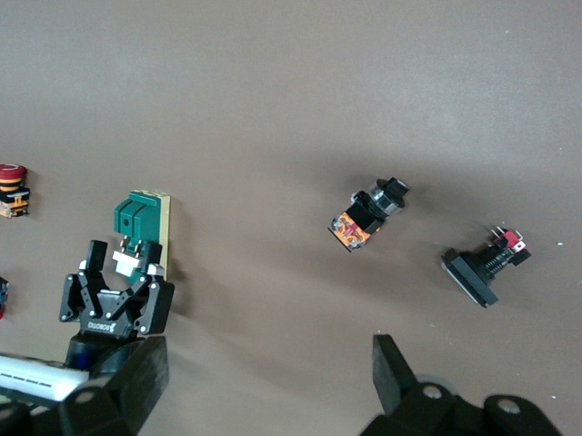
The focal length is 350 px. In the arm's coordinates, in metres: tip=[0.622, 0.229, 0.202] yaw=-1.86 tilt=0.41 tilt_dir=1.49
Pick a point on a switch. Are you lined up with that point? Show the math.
Switch: at (139, 219)
Spot straight below the gripper: (357, 245)
Gap right in the picture: about -0.243 m
Gap up in the picture: about 0.014 m
Picture right, in the arm's axes = (cos(yaw), sin(yaw)) = (cos(-1.86), sin(-1.86)) = (-0.285, -0.958)
Picture up, in the arm's axes = (-sin(yaw), cos(yaw)) = (0.958, -0.285)
Move = gap right * picture right + gap up * picture up = -0.243 * (-0.285, -0.958) + 0.014 * (0.958, -0.285) = (0.083, 0.229) m
Target = tip + move = (0.622, 0.229) + (0.083, 0.229) = (0.705, 0.458) m
Distance to move = sqrt(0.083^2 + 0.229^2) = 0.244 m
Lined up (within 0.02 m)? 0.244 >= 0.02, so no
